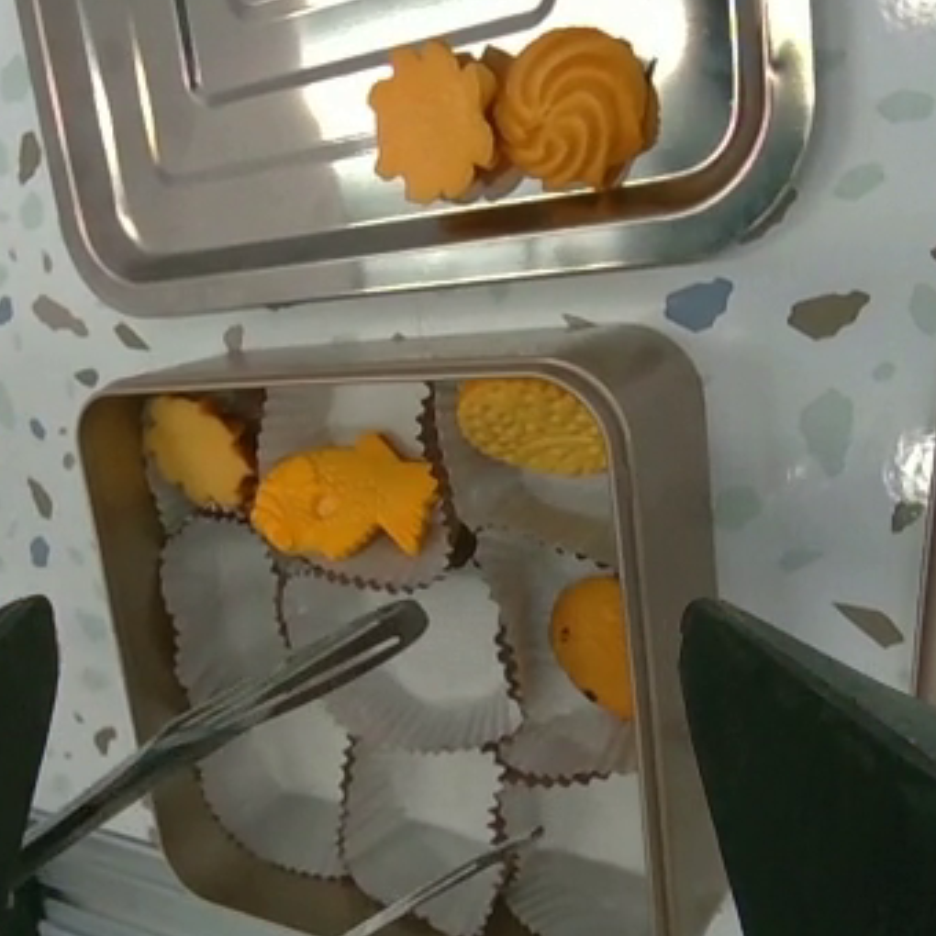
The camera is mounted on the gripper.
Edge to edge, the swirl at pixel 579,108 spans 39 millimeters.
Given the swirl at pixel 579,108 and the fish-shaped orange cookie at pixel 328,499, the farther one from the lens is the fish-shaped orange cookie.
